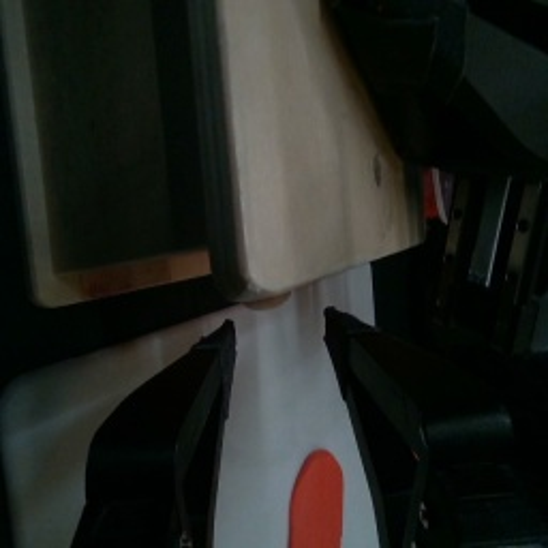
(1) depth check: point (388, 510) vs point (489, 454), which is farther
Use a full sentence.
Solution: In terms of distance to the camera, between point (388, 510) and point (489, 454) the larger belongs to point (388, 510).
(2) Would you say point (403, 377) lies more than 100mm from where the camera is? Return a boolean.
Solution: false
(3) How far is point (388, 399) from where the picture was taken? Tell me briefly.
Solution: Looking through the camera, point (388, 399) is about 88mm away.
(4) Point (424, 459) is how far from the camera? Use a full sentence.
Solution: From where the picture was taken, point (424, 459) is about 73mm away.
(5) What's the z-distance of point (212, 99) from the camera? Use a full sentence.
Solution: From the look of it, point (212, 99) is 65mm from the camera.
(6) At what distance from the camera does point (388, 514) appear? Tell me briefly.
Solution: Looking through the camera, point (388, 514) is about 99mm away.
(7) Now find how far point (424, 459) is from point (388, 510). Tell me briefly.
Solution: The distance of point (388, 510) from point (424, 459) is about 35mm.
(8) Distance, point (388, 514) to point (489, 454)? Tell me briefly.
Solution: The Euclidean distance from point (388, 514) to point (489, 454) measures 39mm.
